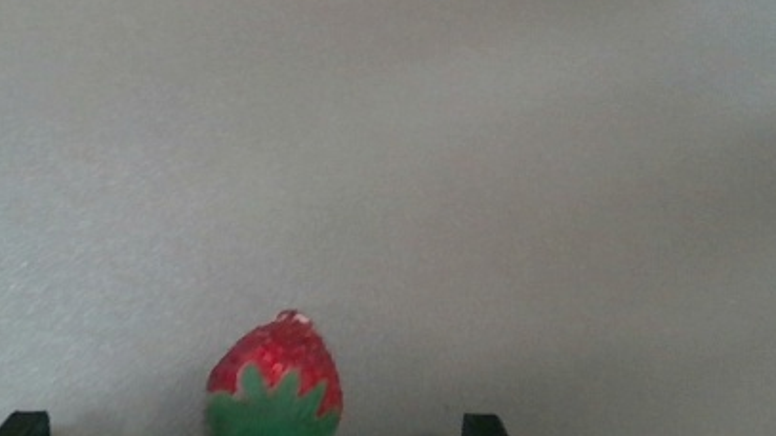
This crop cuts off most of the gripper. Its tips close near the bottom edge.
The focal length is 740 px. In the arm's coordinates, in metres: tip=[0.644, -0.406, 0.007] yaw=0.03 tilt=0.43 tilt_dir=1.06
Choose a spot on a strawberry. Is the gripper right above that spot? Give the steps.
Strawberry: at (275, 395)
Going straight down, the gripper lands at: (257, 433)
Offset right in the image ≈ 0.003 m
Offset up in the image ≈ 0.009 m
Image right, in the arm's axes = (cos(yaw), sin(yaw)) = (cos(0.03), sin(0.03)) = (1.000, 0.030)
Image up, in the arm's axes = (-sin(yaw), cos(yaw)) = (-0.030, 1.000)
Move = offset right · image right + offset up · image up = 0.003 · (1.000, 0.030) + 0.009 · (-0.030, 1.000) = (0.003, 0.009) m
Target = tip + move = (0.644, -0.406) + (0.003, 0.009) = (0.647, -0.397) m
Length of the move = √(0.003² + 0.009²) = 0.009 m
Lined up (within 0.02 m)? 0.009 < 0.02, so yes
